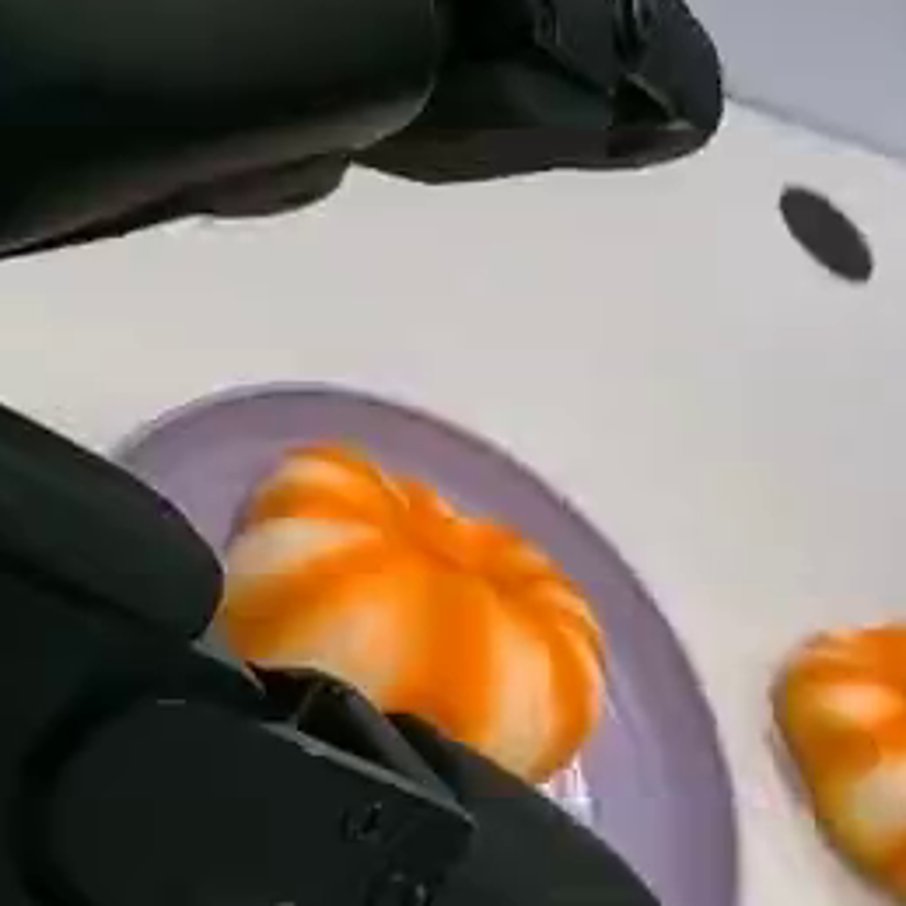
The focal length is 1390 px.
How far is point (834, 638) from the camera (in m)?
0.454
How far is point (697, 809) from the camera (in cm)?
38.2
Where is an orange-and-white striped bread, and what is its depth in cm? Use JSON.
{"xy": [411, 613], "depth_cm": 30.3}
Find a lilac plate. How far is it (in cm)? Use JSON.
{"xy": [666, 830], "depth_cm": 37.9}
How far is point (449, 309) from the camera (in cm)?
46.6
